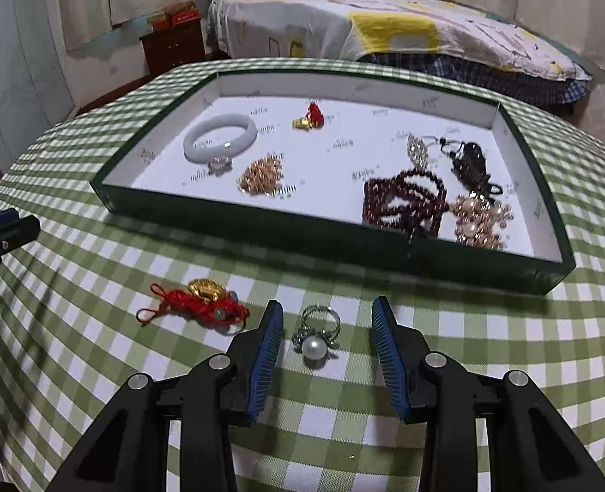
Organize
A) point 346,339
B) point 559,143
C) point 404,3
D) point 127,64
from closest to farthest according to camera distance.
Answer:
1. point 346,339
2. point 559,143
3. point 404,3
4. point 127,64

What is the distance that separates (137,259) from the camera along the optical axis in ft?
0.55

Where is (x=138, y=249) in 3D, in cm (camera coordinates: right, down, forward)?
(-11.5, 0.3, 17.5)

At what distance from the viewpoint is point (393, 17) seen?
40.6cm

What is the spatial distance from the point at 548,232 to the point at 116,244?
0.985ft

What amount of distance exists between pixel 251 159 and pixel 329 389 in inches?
7.00

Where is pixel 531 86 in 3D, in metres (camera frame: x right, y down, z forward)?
(0.797, -0.564, 0.632)

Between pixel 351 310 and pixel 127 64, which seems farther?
pixel 127 64

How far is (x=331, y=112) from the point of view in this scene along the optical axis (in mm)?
261

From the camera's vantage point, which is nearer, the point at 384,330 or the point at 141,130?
the point at 384,330

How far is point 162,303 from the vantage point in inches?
5.61

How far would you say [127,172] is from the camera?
20.7 cm

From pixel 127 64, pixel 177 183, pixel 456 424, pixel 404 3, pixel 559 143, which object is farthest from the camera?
pixel 127 64

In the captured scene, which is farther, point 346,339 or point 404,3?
point 404,3

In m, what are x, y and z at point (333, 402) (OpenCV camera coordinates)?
(0.012, 0.070, 0.114)

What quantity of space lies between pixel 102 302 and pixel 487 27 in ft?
3.92

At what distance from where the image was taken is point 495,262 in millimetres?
117

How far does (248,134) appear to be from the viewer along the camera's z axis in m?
0.23

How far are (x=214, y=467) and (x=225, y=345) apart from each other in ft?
0.31

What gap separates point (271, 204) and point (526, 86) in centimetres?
103.6

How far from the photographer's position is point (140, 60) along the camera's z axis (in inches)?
67.97

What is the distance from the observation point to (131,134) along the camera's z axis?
0.931 ft

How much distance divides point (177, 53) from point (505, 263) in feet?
7.51
